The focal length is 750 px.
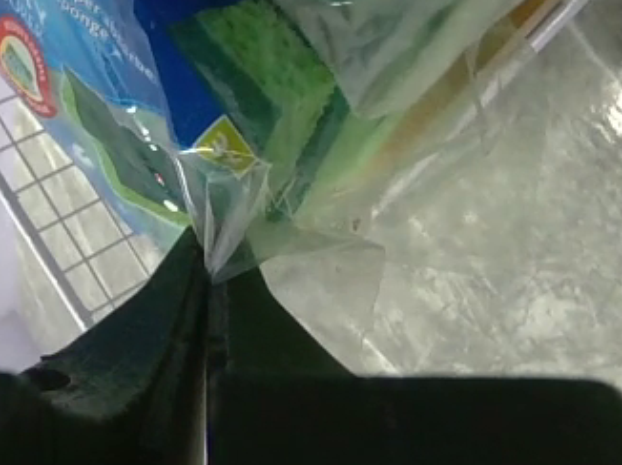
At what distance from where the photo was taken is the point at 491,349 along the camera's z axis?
20.8 cm

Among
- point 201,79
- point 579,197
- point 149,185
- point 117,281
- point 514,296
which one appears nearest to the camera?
point 201,79

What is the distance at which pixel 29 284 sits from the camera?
2.127 feet

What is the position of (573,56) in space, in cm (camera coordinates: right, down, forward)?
(5.0, -3.4, 14.4)

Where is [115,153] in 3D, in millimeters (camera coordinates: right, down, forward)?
(-35, -14, 130)

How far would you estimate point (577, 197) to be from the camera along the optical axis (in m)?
0.161

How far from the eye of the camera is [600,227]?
16.1cm

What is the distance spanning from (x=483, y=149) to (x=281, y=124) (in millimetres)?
87

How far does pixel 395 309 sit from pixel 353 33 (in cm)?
15.9

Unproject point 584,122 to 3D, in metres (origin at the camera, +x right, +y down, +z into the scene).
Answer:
(0.053, -0.022, 0.150)

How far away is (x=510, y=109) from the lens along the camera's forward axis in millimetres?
162

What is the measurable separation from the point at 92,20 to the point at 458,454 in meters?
0.092

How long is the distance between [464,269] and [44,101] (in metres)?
0.114

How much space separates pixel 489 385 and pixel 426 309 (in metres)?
0.188

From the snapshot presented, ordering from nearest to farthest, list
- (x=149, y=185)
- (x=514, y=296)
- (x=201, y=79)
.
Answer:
(x=201, y=79)
(x=149, y=185)
(x=514, y=296)

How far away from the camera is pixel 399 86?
3.39 inches

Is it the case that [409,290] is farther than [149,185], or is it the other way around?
[409,290]

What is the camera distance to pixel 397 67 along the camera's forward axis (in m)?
0.083

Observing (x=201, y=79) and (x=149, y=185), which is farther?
(x=149, y=185)

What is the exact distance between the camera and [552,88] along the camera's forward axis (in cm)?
15.2

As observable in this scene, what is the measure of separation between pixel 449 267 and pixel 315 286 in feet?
0.228

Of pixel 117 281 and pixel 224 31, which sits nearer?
pixel 224 31

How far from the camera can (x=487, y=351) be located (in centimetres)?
20.9
